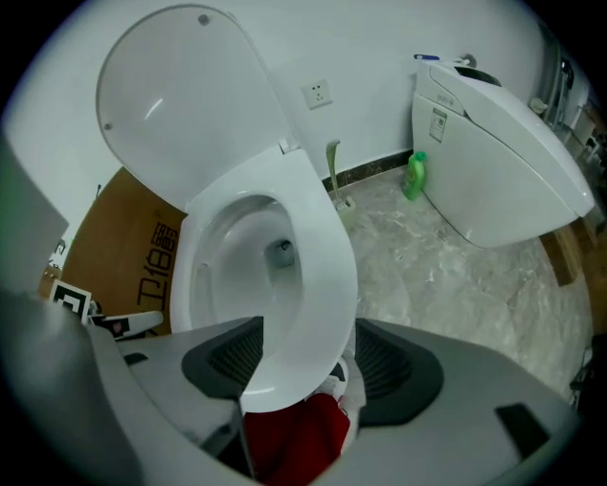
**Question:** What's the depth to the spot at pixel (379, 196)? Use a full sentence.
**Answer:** The range from the camera to the spot at pixel (379, 196) is 633 millimeters.

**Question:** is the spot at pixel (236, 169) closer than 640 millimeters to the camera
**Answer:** yes

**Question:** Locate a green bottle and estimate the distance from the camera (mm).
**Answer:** (415, 177), 464 millimeters

